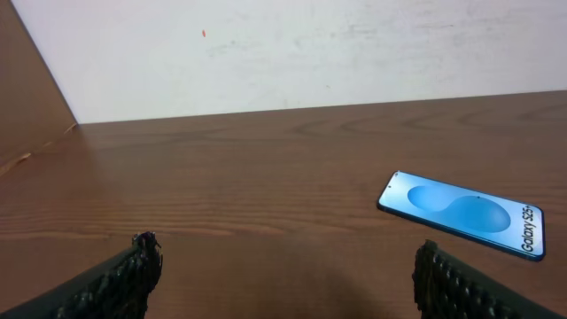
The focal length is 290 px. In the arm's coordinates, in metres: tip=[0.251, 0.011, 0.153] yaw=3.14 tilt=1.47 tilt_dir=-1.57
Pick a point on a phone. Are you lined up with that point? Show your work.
Phone: at (499, 221)
Spot straight below the gripper: below the picture
Error right in the picture ≈ 0.205 m
Error up in the picture ≈ 0.149 m
Picture right, in the arm's axes = (cos(yaw), sin(yaw)) = (cos(3.14), sin(3.14)) = (-1.000, 0.002)
Picture up, in the arm's axes = (-sin(yaw), cos(yaw)) = (-0.002, -1.000)
Move = error right × picture right + error up × picture up = 0.205 × (-1.000, 0.002) + 0.149 × (-0.002, -1.000) = (-0.205, -0.149) m
Goal = tip + move = (0.251, 0.011) + (-0.205, -0.149) = (0.046, -0.138) m
Distance to move = √((-0.205)² + (-0.149)²) = 0.253 m
Lined up (within 0.02 m)? 0.253 ≥ 0.02, so no
